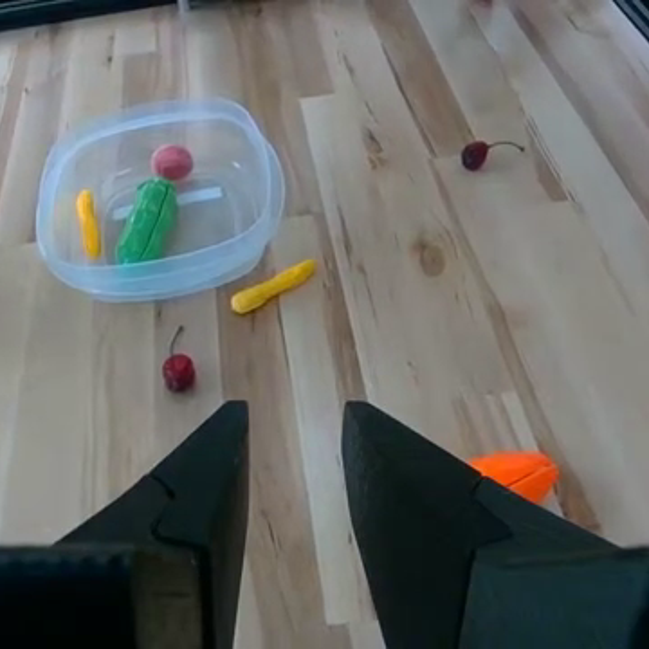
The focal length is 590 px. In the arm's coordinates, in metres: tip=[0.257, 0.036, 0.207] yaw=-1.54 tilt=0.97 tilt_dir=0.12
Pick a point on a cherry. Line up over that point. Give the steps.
Cherry: pixel (179, 372)
Where the gripper would land: (328, 626)
Offset right in the image: about -0.084 m
Offset up in the image: about 0.143 m
Image right, in the arm's axes = (cos(yaw), sin(yaw)) = (cos(-1.54), sin(-1.54)) = (0.031, -1.000)
Image up, in the arm's axes = (-sin(yaw), cos(yaw)) = (1.000, 0.031)
Move = offset right * image right + offset up * image up = -0.084 * (0.031, -1.000) + 0.143 * (1.000, 0.031) = (0.140, 0.088) m
Target = tip + move = (0.257, 0.036) + (0.140, 0.088) = (0.397, 0.124) m
Distance to move = sqrt(0.140^2 + 0.088^2) = 0.165 m
Lined up already (within 0.02 m)? 0.165 >= 0.02, so no
